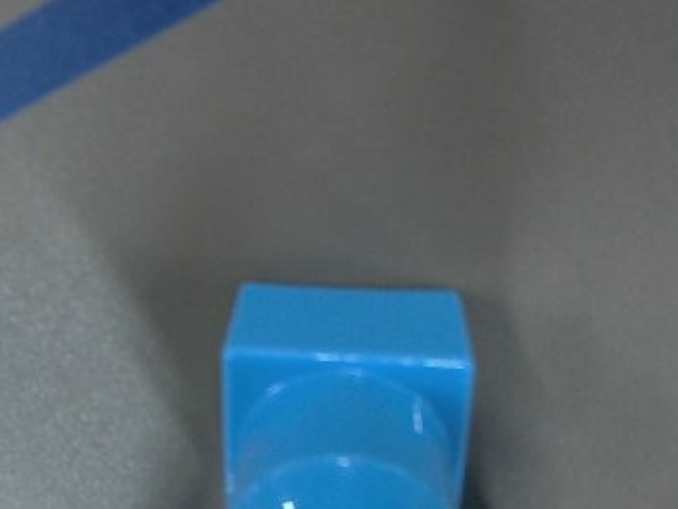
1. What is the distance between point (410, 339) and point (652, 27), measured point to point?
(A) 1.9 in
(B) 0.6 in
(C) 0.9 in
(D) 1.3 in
(A)
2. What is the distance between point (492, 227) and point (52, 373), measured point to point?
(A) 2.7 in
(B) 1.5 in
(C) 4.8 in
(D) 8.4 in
(A)
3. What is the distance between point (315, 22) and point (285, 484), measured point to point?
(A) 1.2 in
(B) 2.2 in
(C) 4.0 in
(B)
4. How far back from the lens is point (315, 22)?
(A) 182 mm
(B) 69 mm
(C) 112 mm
(C)
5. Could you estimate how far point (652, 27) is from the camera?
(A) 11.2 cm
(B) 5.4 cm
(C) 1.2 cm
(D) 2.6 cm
(A)
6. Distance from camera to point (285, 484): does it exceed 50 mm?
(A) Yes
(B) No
(A)
